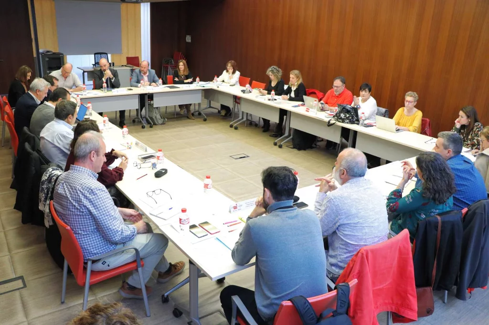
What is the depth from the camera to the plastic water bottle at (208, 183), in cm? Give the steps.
Opposite edges: (207, 175), (207, 191)
Actual size across the view ≈ 14.4 cm
Size in the image = 191 - 175 = 16 px
Focal length ≈ 410 px
Distance = focal length · actual size / size in the image = 410 · 14.4 / 16 = 369.0 cm
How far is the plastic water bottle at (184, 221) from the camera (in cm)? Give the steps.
Opposite edges: (184, 207), (184, 232)
Actual size across the view ≈ 17.7 cm
Size in the image = 232 - 207 = 25 px
Distance = focal length · actual size / size in the image = 410 · 17.7 / 25 = 290.3 cm
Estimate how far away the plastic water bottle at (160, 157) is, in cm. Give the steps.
Opposite edges: (160, 148), (160, 164)
Actual size across the view ≈ 16.3 cm
Size in the image = 164 - 148 = 16 px
Distance = focal length · actual size / size in the image = 410 · 16.3 / 16 = 417.7 cm
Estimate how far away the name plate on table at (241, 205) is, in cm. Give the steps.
Opposite edges: (229, 209), (255, 202)
Actual size across the view ≈ 21.5 cm
Size in the image = √((255 - 229)² + (209 - 202)²) = 27 px
Distance = focal length · actual size / size in the image = 410 · 21.5 / 27 = 326.5 cm
